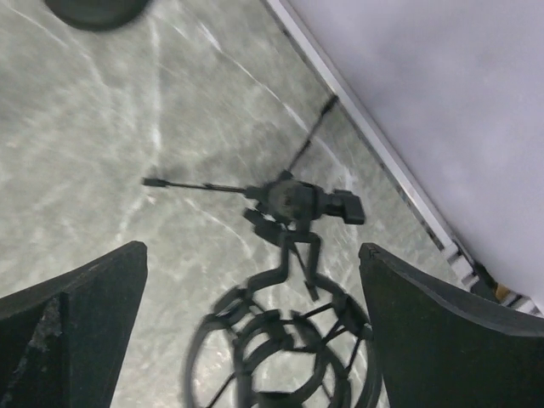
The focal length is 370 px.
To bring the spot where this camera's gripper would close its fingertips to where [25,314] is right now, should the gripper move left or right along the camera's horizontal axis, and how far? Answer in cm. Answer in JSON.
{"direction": "left", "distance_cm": 4.3}

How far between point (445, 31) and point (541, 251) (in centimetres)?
20.2

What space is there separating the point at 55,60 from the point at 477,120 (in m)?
0.359

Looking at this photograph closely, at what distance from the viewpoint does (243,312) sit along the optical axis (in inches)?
6.76

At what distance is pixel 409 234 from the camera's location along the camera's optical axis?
14.95 inches

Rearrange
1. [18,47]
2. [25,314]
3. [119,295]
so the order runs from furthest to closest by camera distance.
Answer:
[18,47] > [119,295] > [25,314]

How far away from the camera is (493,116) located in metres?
0.249

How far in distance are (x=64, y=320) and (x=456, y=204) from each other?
1.229 feet

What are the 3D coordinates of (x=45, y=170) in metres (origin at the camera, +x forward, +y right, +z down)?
(0.335, -0.210, -0.031)

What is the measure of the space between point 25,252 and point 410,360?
1.175 feet

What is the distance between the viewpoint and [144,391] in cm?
35.6

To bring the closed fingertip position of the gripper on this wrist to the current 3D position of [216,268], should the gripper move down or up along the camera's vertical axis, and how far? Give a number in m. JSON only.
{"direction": "down", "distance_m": 0.044}

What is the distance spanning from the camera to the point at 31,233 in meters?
0.336

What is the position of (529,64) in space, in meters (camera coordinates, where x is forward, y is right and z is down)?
(0.200, 0.140, -0.076)

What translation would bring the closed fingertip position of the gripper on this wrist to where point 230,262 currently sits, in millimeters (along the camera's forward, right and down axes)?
(211, -32, 39)

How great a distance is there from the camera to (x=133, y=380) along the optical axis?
1.164 ft

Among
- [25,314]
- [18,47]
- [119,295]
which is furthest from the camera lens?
[18,47]

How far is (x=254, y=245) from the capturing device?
0.361 meters

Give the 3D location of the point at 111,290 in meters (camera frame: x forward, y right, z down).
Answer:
(0.115, -0.050, 0.027)

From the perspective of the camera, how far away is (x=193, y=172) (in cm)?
35.1

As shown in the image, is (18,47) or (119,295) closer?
(119,295)

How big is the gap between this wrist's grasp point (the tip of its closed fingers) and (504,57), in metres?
0.185

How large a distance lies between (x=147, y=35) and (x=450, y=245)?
1.220 ft

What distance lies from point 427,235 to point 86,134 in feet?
1.148

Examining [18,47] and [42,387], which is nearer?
[42,387]

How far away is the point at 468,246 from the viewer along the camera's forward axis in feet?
1.335
